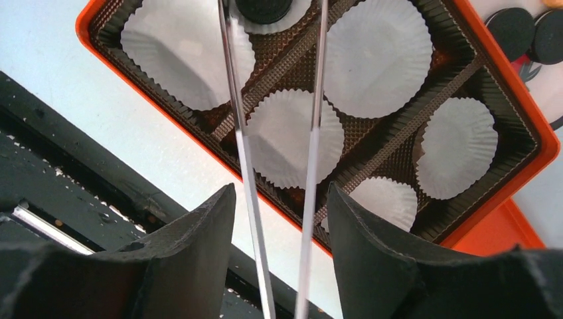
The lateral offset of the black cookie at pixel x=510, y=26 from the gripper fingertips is 19.9 centimetres to the right.
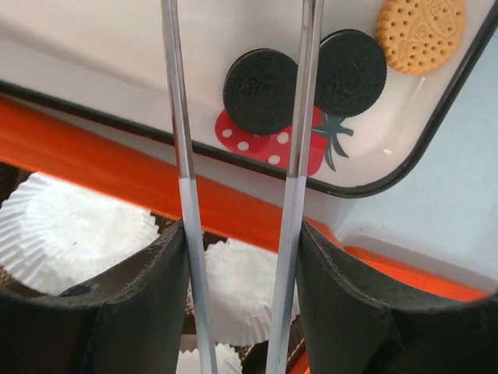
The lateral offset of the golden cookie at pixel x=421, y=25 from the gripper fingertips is 9.7 centimetres to the right.
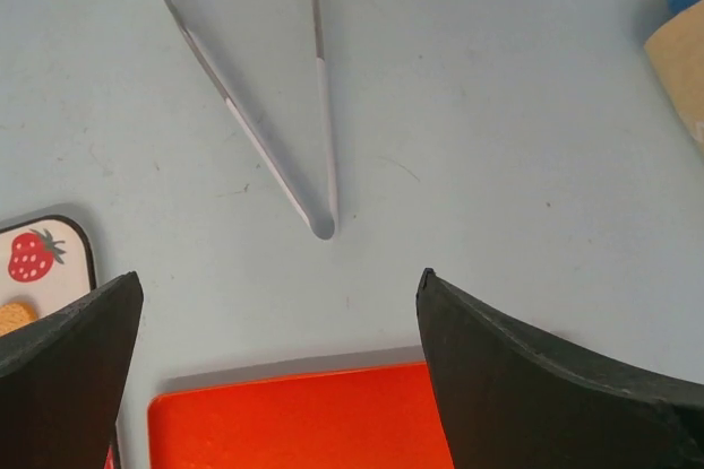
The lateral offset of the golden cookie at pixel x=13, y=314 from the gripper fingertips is 24.0 centimetres to the left.
